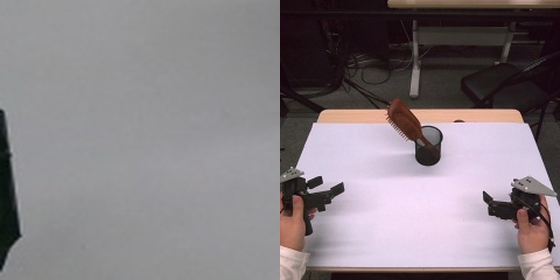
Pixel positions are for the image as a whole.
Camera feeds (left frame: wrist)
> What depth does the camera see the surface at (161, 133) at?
22.2cm from the camera.
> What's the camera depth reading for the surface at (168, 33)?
26.3cm or so.
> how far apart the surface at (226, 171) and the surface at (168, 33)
About 8.1cm, straight-line.
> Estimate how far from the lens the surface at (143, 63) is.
Looks like 24.6cm.
